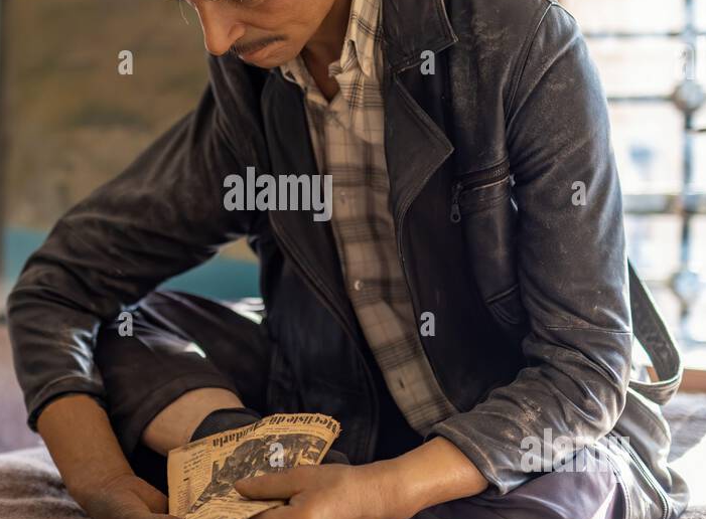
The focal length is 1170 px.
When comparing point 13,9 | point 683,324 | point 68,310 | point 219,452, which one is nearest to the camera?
point 219,452

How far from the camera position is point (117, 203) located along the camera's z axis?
5.13 ft

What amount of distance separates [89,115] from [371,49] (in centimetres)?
217

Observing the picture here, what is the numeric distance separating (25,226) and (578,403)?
2.66 metres

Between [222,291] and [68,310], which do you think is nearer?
[68,310]

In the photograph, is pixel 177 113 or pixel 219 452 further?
pixel 177 113

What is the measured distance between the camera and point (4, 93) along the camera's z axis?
358cm

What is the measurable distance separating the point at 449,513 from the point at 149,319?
52cm

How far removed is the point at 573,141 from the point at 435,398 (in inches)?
13.8

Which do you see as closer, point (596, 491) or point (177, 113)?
point (596, 491)

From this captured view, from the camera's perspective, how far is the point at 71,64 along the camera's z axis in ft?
11.3

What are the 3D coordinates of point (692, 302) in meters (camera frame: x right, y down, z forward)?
(0.81, 0.10, 2.84)

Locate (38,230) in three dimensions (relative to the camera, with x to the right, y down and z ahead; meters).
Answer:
(-0.97, -0.09, 3.55)

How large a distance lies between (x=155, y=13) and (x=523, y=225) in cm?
211

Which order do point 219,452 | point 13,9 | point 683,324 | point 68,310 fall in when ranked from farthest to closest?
1. point 13,9
2. point 683,324
3. point 68,310
4. point 219,452

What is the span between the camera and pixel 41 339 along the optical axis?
1.44 m

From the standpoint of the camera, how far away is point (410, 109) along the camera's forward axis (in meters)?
1.35

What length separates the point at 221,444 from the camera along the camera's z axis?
4.13 feet

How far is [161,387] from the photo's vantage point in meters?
1.39

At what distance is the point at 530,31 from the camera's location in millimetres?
1314

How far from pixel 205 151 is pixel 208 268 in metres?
1.59

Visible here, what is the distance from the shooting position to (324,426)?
47.5 inches

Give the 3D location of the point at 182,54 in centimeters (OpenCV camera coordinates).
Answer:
(-46, -55, 312)
